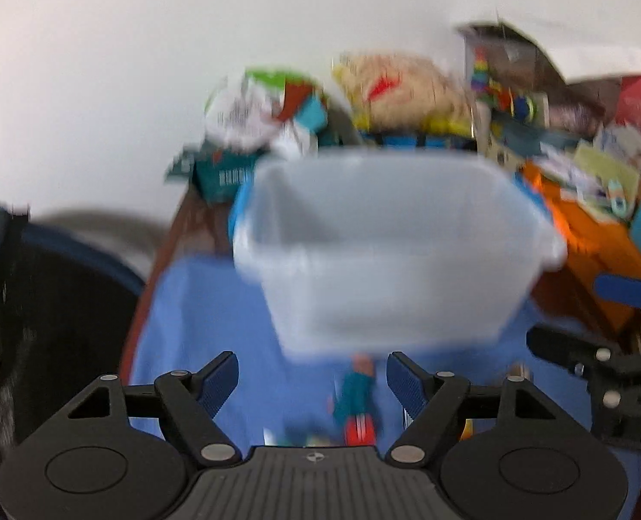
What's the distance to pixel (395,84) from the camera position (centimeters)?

Around 47.5 cm.

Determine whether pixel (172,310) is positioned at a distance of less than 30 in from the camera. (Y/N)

Y.

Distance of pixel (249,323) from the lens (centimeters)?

It's roughly 35.1 cm from the lens.

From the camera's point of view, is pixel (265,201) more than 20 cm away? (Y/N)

Y.

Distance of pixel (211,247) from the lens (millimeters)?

Pixel (211,247) sits about 477 mm away.

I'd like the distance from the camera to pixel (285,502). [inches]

1.7 in or so.

